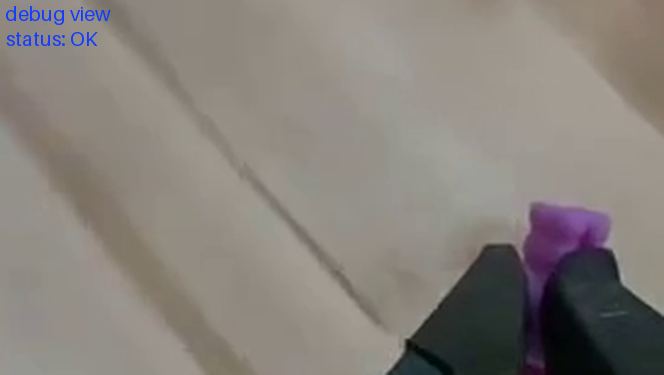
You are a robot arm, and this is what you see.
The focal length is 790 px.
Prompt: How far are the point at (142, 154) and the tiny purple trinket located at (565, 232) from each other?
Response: approx. 15.7 centimetres

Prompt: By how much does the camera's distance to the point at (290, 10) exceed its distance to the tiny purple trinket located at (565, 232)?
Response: approx. 12.0 centimetres

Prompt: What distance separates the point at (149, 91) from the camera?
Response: approx. 23.5 centimetres

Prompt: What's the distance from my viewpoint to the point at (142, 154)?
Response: approx. 23.4 centimetres

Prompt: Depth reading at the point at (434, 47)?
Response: approx. 20.9 centimetres

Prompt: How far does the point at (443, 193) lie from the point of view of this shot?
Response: approx. 20.6 centimetres

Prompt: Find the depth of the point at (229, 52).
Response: approx. 22.8 centimetres

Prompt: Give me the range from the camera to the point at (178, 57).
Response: approx. 23.3 centimetres

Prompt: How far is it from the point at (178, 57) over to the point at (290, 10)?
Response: approx. 3.5 centimetres

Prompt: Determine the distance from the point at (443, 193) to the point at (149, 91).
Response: approx. 9.0 centimetres

